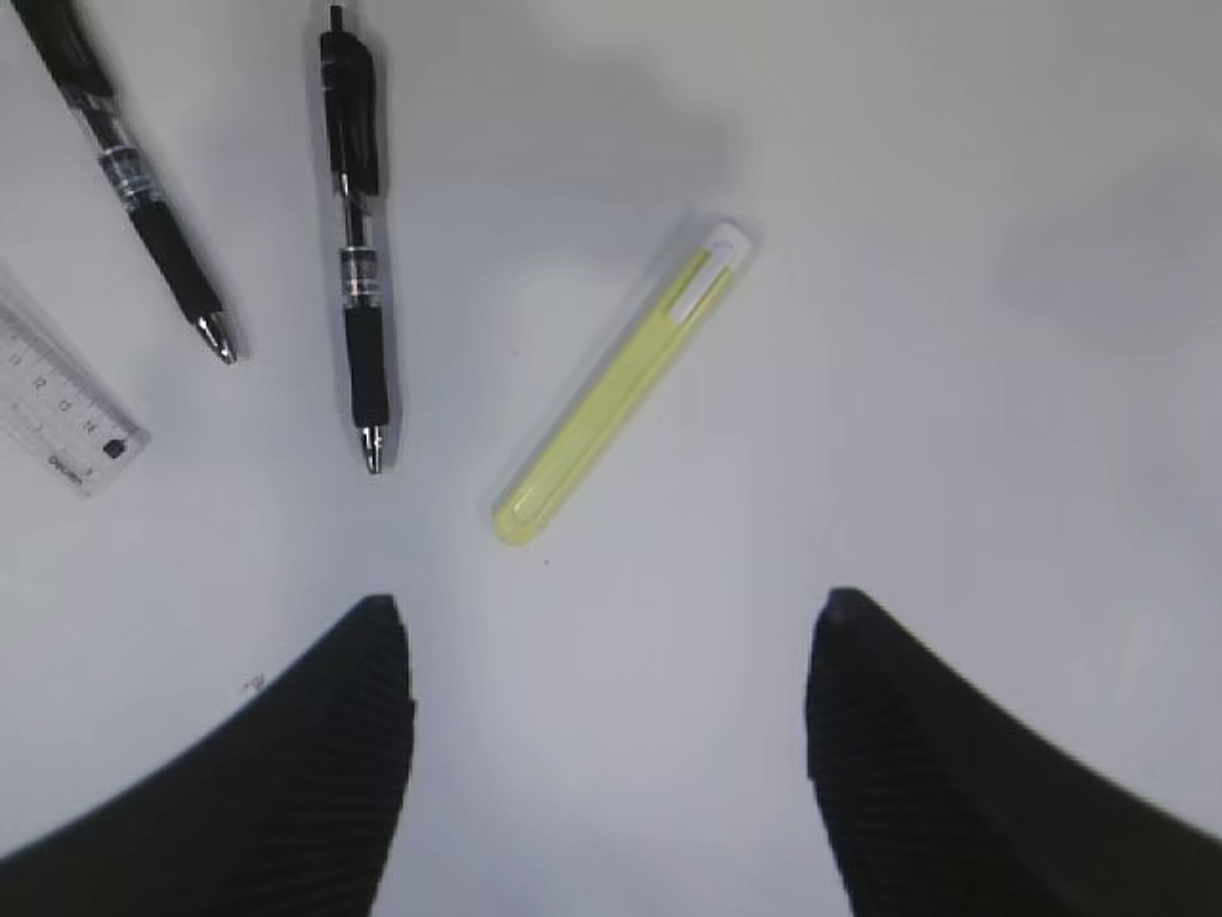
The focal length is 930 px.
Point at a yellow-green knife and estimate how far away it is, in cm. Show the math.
Position in the image: (623, 381)
Edge pixels: (503, 540), (741, 229)
Apparent size = √((741 − 503)² + (540 − 229)²) = 392 px
True size ≈ 12.9 cm
Distance = focal length × true size ÷ apparent size = 930 × 12.9 ÷ 392 = 30.6 cm
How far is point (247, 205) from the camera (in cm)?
30.4
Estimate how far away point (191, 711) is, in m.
0.318
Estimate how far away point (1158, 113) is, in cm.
31.7
